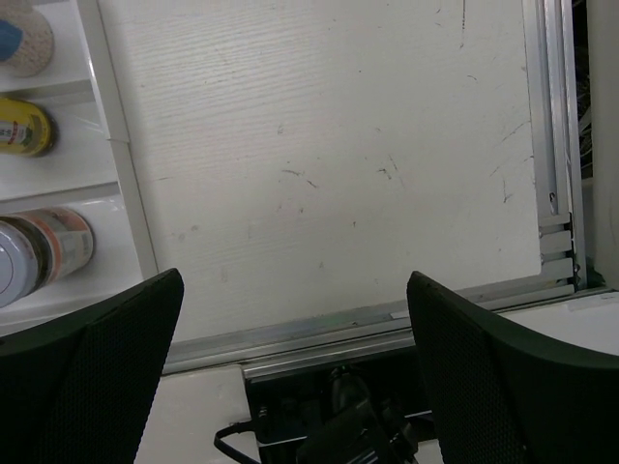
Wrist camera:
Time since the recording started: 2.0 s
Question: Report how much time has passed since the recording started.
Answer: 2.0 s have passed since the recording started.

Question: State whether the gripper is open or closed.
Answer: It is open.

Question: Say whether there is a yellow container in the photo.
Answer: Yes, there is.

Question: How far sideways must you move the gripper to be aligned with the jar at x=49, y=247 (cm)?
Answer: left by 18.4 cm

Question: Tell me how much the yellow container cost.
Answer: I can't tell its price from the photo.

